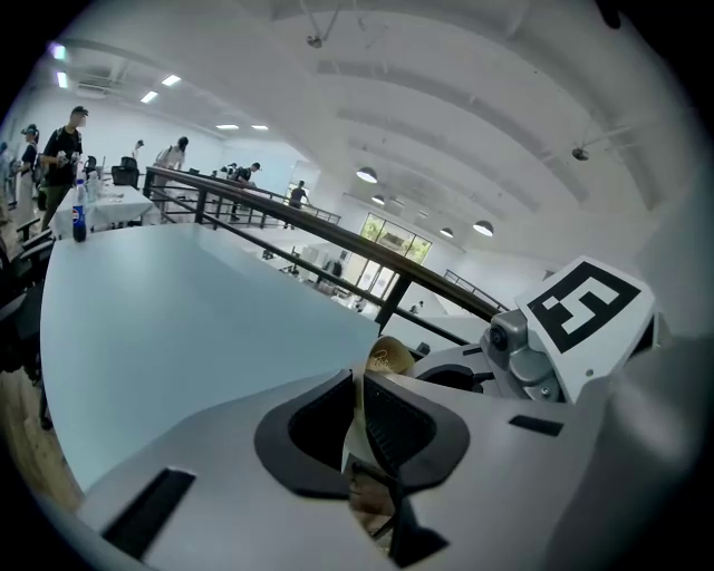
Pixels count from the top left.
1. The point at (x=407, y=200) further away than the point at (x=359, y=131)?
Options: Yes | No
Yes
2. Who's farther from the camera here, the point at (x=482, y=361) or the point at (x=348, y=317)?
Options: the point at (x=482, y=361) | the point at (x=348, y=317)
the point at (x=348, y=317)
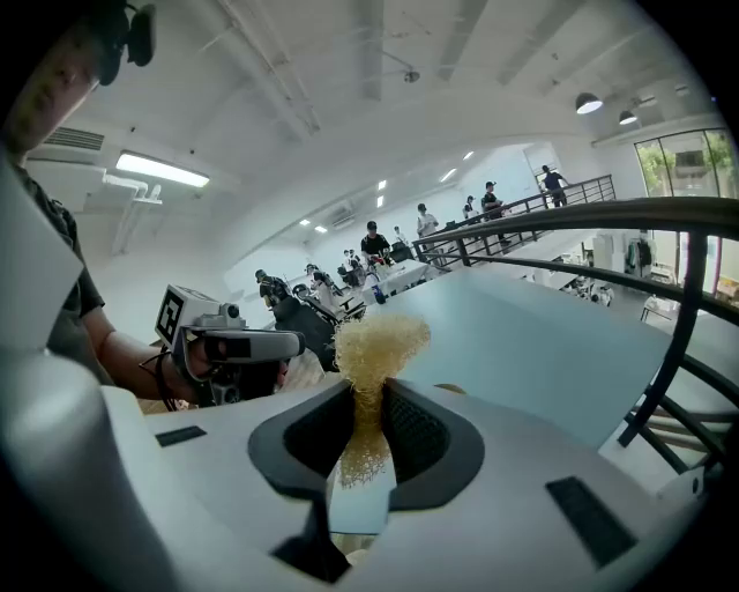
3. The point at (x=403, y=217) further away than the point at (x=420, y=139)?
Options: Yes | No
Yes
4. Who's farther from the camera here, the point at (x=237, y=289) or the point at (x=352, y=192)?
Options: the point at (x=352, y=192) | the point at (x=237, y=289)
the point at (x=237, y=289)
